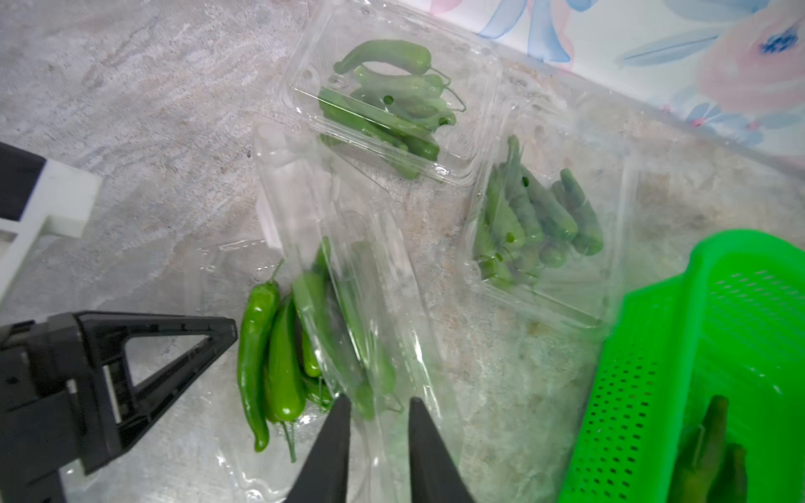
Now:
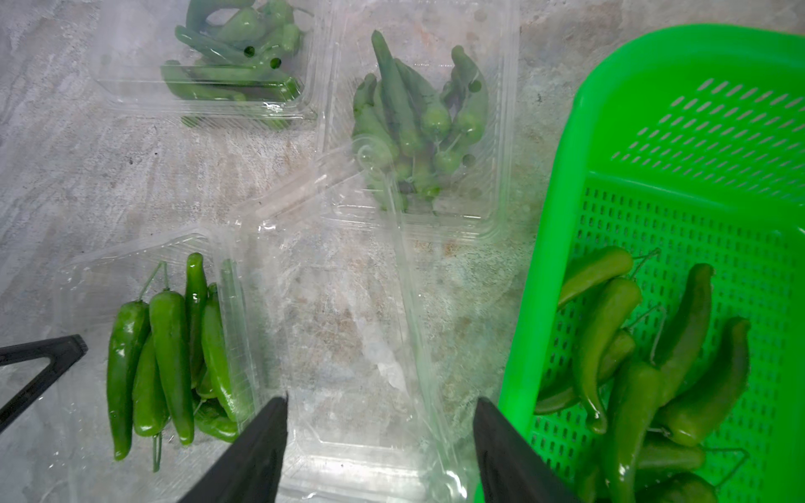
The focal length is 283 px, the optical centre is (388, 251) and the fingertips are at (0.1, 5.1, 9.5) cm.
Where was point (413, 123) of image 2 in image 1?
[538, 221]
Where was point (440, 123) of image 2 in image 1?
[570, 231]
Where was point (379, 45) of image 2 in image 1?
[514, 148]
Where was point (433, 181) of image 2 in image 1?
[539, 269]
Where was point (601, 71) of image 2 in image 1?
[719, 239]
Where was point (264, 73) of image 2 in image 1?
[421, 133]
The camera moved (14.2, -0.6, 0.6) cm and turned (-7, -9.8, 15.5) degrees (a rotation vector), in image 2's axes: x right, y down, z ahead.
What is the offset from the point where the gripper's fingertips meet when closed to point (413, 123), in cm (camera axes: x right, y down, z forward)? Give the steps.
Same point in image 1: (538, 221)
Lens distortion: small
Without the rotation = (538, 221) rotated by (7, 9.8, -15.5) degrees = (591, 128)
Disparity in x = 591 - 413 = 178 px
Pixels from centre = 591 - 388 = 203 px
Depth = (focal length * move right - pixels from centre * move ahead) / disparity = (283 * 14.2 - 203 * 0.6) / 178 = (4018.6 - 121.8) / 178 = 3896.8 / 178 = 21.9 cm
Right of the camera ≈ 1.9 cm
Down from the camera ≈ -9.2 cm
From the fingertips = (right, down, depth) - fingertips = (1.9, -9.2, 21.9) - (0.1, 5.1, 9.5) = (1.8, -14.3, 12.4) cm
If I closed now, would that point be between the fingertips? no
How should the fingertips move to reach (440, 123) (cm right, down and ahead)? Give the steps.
Same point in image 1: (570, 231)
Lens distortion: small
Without the rotation = (570, 231) rotated by (7, 9.8, -15.5) degrees = (634, 127)
Disparity in x = 634 - 440 = 194 px
Pixels from centre = 634 - 388 = 246 px
Depth = (focal length * move right - pixels from centre * move ahead) / disparity = (283 * 14.2 - 246 * 0.6) / 194 = (4018.6 - 147.6) / 194 = 3871 / 194 = 20.0 cm
Right of the camera ≈ 3.7 cm
Down from the camera ≈ -8.4 cm
From the fingertips = (right, down, depth) - fingertips = (3.7, -8.4, 20.0) - (0.1, 5.1, 9.5) = (3.6, -13.5, 10.5) cm
If I closed now, would that point be between the fingertips? no
